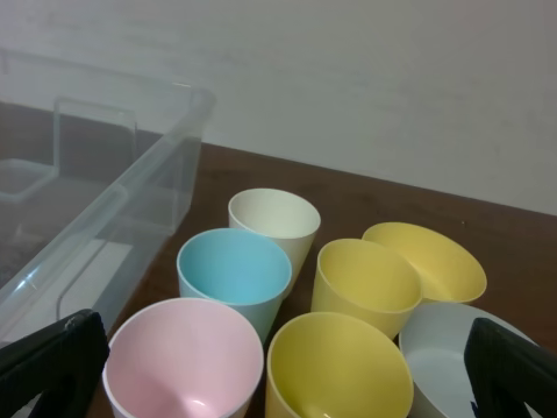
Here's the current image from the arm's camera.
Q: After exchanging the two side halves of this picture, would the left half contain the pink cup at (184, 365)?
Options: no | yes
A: no
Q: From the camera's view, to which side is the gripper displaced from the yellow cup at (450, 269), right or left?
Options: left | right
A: left
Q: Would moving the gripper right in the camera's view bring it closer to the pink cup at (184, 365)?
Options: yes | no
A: no
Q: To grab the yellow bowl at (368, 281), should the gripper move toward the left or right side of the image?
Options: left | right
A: right
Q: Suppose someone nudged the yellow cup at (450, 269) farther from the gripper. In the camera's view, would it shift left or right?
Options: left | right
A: right
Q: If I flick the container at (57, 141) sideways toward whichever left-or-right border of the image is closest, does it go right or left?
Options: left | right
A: left
